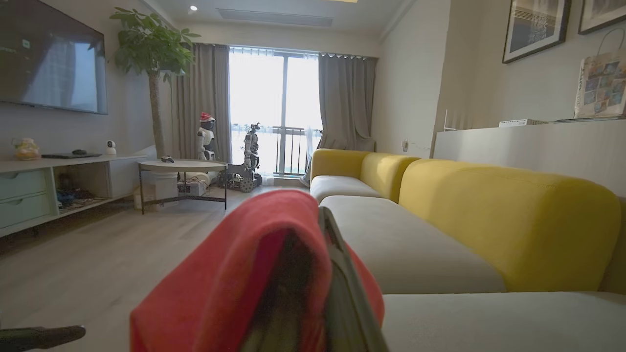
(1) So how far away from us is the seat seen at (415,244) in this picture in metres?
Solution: About 0.92 m.
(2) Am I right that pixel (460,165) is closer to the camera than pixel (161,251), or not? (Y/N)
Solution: Y.
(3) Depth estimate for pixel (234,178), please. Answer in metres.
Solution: About 3.28 m.
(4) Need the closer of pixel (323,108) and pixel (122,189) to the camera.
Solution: Pixel (122,189).
